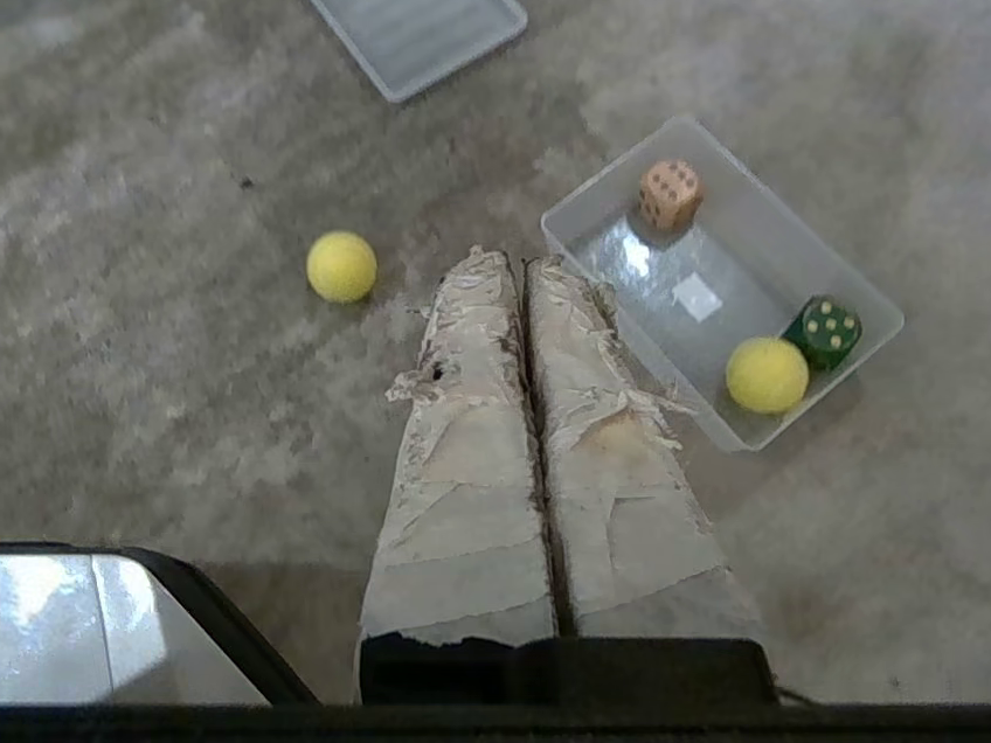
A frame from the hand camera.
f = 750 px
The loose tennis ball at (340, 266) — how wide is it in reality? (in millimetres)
65

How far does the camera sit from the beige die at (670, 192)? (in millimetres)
694

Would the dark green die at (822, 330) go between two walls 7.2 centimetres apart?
yep

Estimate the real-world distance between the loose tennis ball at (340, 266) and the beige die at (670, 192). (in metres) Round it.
0.31

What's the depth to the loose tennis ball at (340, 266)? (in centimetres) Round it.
69

